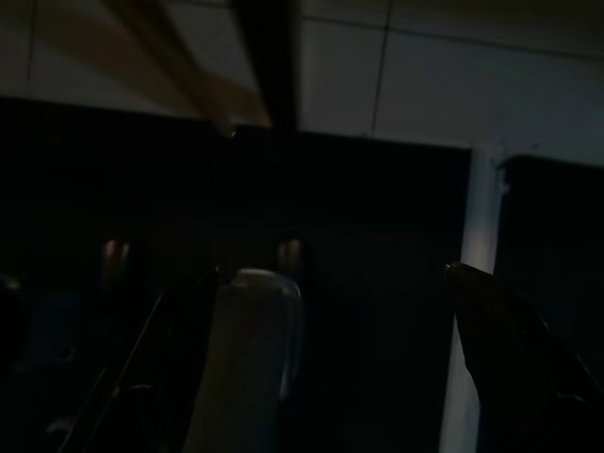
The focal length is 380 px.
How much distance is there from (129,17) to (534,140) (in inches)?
24.31

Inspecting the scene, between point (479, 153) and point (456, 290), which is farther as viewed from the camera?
point (479, 153)

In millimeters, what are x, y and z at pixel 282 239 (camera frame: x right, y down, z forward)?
(-34, 30, 631)

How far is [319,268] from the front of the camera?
0.63 meters

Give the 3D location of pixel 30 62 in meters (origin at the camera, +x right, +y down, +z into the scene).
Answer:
(-0.473, -0.275, 0.651)

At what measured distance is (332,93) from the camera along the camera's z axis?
637mm

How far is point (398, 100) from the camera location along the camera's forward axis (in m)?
0.63

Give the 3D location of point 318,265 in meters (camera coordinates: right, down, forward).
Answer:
(0.026, 0.074, 0.629)

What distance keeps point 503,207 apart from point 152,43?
570 mm

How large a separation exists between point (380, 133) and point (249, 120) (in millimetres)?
221

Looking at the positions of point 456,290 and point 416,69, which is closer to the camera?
point 456,290

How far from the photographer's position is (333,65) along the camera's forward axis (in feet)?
2.09

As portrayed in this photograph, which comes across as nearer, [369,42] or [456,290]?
[456,290]

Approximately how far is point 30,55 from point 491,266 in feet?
2.85

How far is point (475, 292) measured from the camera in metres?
0.09

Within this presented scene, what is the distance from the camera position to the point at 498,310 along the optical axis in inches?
3.28

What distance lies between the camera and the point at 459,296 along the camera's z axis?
10.3 cm

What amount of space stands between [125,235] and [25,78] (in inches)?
12.90

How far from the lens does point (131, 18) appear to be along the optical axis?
352mm

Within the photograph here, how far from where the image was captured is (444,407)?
62.1 centimetres

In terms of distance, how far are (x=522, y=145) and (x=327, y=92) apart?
1.108ft
